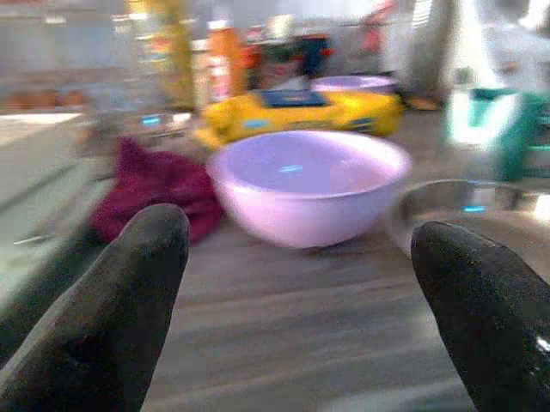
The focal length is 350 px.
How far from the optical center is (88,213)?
0.24 meters

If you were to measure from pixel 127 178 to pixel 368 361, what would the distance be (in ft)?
0.71

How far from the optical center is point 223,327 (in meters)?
0.18

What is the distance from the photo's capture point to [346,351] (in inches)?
6.37

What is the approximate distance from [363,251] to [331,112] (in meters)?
0.23

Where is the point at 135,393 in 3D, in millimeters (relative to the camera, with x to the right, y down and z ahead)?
(-28, 37, 68)

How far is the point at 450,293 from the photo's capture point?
0.08 m

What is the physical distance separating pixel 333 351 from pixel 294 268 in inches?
2.40

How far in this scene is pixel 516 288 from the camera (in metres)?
0.06

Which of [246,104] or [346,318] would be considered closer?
[346,318]

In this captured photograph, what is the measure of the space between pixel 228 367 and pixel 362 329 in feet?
0.22

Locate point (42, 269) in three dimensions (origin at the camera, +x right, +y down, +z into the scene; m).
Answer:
(-0.127, 0.034, 0.187)

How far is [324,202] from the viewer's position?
201 mm

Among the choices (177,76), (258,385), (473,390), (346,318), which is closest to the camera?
(473,390)

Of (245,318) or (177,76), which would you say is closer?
(245,318)

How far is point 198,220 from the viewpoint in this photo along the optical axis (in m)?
0.26

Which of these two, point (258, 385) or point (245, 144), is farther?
point (245, 144)

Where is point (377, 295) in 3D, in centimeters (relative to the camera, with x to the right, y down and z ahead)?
(5.5, 4.9, 19.1)

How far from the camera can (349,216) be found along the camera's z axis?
208 mm

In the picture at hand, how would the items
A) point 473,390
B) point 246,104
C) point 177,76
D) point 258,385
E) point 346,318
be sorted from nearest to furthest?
point 473,390 < point 258,385 < point 346,318 < point 246,104 < point 177,76

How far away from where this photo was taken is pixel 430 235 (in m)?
0.09

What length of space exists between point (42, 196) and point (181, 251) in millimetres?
218

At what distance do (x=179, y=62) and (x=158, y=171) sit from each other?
423 millimetres
